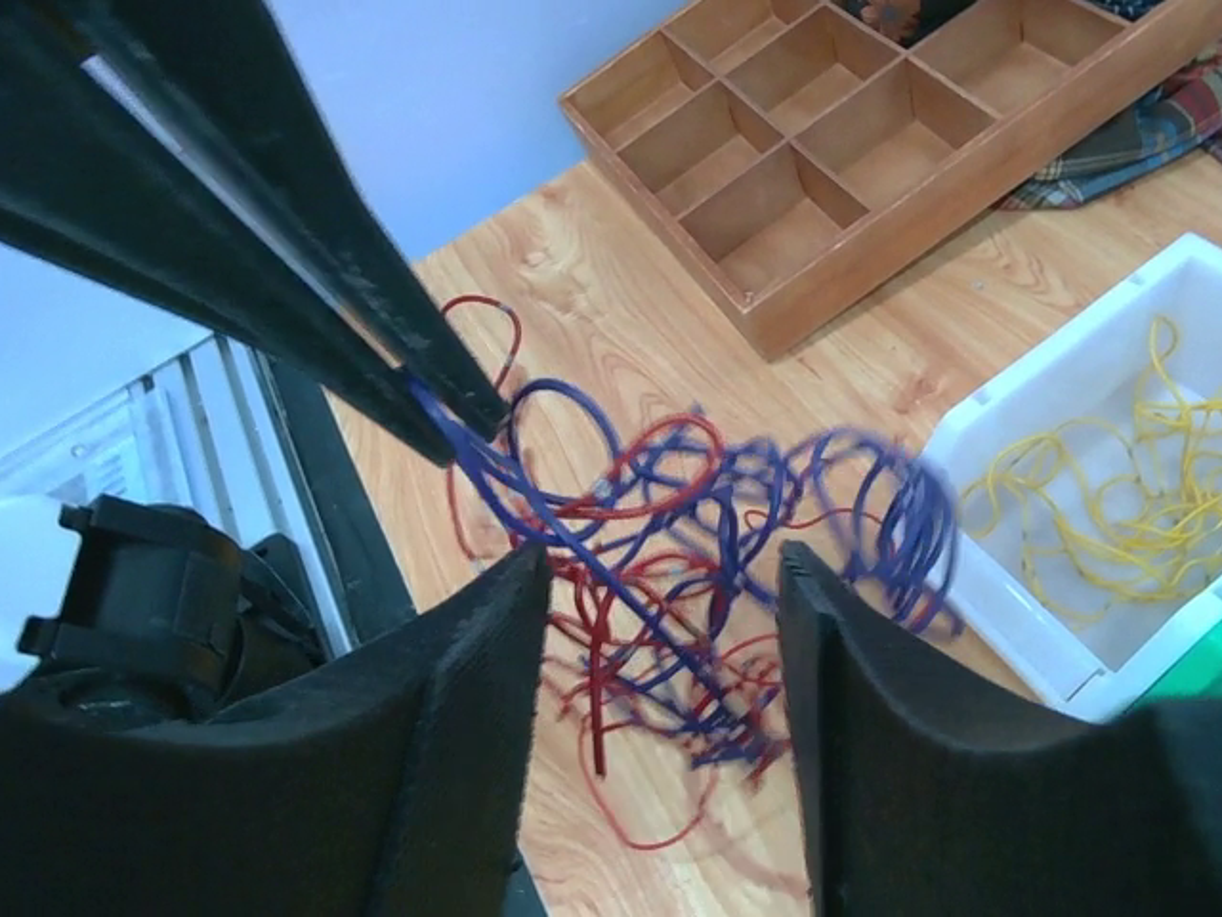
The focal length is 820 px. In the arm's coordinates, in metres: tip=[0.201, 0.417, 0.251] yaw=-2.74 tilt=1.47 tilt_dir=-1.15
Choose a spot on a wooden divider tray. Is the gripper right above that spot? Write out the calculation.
Wooden divider tray: at (804, 144)
Going straight down, the gripper lands at: (810, 815)
Error right in the picture ~ 0.032 m
Error up in the picture ~ 0.357 m
Picture right, in the arm's axes = (cos(yaw), sin(yaw)) = (cos(-2.74), sin(-2.74)) = (-0.920, -0.391)
Picture up, in the arm's axes = (-sin(yaw), cos(yaw)) = (0.391, -0.920)
Move = error right * picture right + error up * picture up = 0.032 * (-0.920, -0.391) + 0.357 * (0.391, -0.920) = (0.110, -0.341) m
New position = tip + move = (0.201, 0.417) + (0.110, -0.341) = (0.311, 0.076) m
Length of the move = sqrt(0.110**2 + (-0.341)**2) = 0.358 m
Lined up (within 0.02 m)? 0.358 >= 0.02, so no
